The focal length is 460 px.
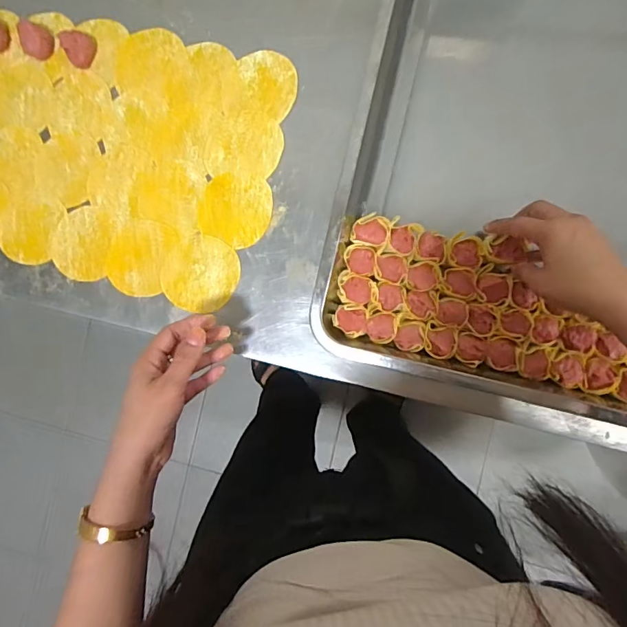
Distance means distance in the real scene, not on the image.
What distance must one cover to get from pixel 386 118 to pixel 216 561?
496mm

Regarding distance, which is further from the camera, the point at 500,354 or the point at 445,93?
the point at 445,93

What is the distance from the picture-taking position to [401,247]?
437 mm

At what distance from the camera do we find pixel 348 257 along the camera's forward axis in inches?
17.72

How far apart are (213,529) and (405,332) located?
0.320m

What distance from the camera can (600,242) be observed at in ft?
1.145

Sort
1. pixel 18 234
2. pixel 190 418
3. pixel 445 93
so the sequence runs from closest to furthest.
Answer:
pixel 445 93
pixel 18 234
pixel 190 418

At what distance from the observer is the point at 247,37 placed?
0.494 meters

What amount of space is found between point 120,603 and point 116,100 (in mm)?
487

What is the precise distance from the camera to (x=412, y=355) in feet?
1.455

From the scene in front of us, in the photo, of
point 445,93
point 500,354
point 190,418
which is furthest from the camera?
point 190,418

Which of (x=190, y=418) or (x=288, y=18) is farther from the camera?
(x=190, y=418)

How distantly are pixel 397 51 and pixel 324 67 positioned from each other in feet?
0.250

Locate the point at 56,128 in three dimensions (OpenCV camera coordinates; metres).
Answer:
(-0.291, -0.209, 0.518)

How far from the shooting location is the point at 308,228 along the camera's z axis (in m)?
0.486

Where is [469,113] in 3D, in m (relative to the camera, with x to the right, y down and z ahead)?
(0.162, -0.208, 0.477)

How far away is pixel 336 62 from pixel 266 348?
12.19 inches

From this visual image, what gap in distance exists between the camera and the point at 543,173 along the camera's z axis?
1.577ft

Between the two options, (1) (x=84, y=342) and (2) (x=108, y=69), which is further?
(1) (x=84, y=342)

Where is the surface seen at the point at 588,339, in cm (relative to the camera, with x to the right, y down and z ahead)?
(25.1, 2.4, 41.7)

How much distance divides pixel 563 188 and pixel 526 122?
0.257ft

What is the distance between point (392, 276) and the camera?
44.0 centimetres

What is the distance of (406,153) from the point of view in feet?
1.562
